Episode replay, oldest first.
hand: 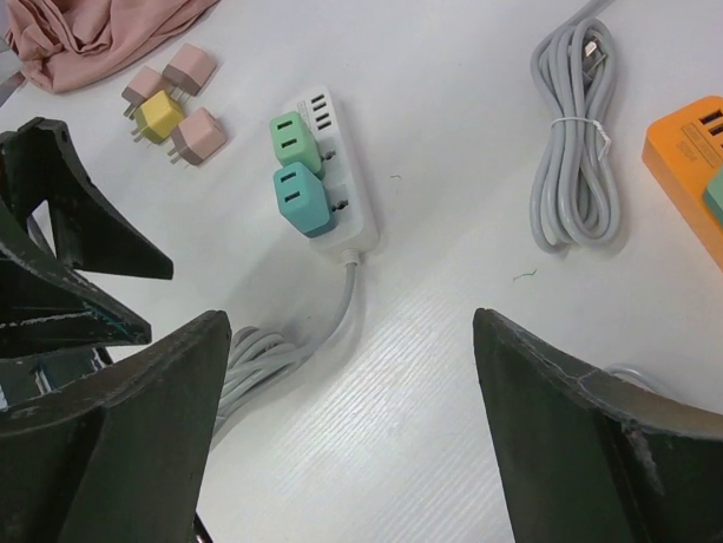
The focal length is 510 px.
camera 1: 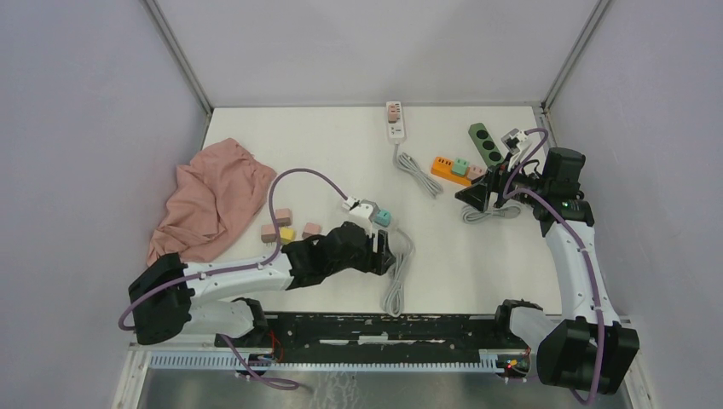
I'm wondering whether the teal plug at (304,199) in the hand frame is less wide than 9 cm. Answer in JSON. {"answer": true}
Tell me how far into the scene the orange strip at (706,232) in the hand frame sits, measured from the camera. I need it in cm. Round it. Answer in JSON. {"answer_cm": 30}
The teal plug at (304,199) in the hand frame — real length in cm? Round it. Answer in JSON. {"answer_cm": 6}
